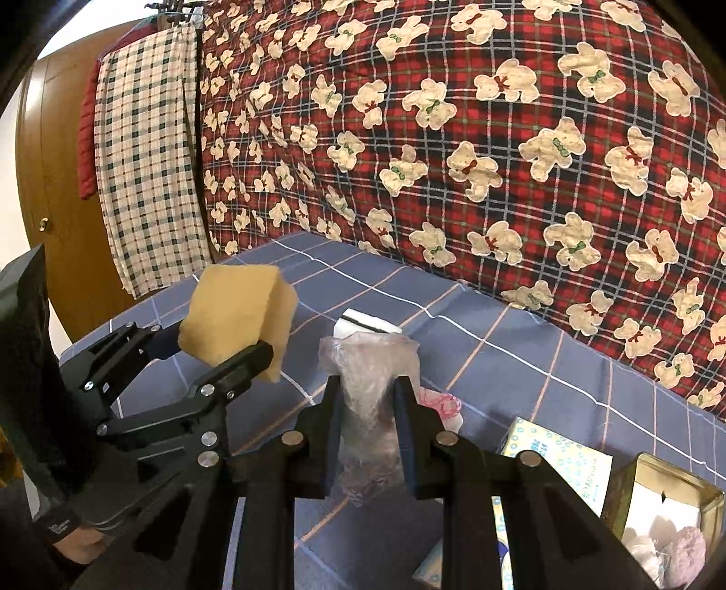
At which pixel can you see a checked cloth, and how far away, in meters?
[145, 173], 0.607 meters

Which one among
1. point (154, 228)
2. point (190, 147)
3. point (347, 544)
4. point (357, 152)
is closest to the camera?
point (347, 544)

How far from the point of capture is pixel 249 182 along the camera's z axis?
0.649 meters

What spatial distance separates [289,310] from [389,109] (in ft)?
1.029

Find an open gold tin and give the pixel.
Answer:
(667,513)

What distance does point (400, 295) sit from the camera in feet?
1.246

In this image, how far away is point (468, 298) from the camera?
1.217 ft

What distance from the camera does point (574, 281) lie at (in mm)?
274

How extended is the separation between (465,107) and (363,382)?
317 mm

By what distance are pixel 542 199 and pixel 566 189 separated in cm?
3.4

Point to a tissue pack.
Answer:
(558, 463)

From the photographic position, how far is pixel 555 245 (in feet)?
0.882

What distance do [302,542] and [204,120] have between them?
1021 millimetres

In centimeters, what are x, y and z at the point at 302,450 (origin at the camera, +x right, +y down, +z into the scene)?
(-1.9, 4.0, 7.2)

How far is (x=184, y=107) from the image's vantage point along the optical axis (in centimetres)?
55.6

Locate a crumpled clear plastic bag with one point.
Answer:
(368, 386)

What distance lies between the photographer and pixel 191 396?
0.348 feet

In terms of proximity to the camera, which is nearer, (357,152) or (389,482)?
(389,482)

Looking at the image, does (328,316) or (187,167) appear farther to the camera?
(187,167)

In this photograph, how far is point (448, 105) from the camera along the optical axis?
0.831 feet

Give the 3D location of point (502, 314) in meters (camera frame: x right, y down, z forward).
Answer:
(0.180, 0.002, 0.341)
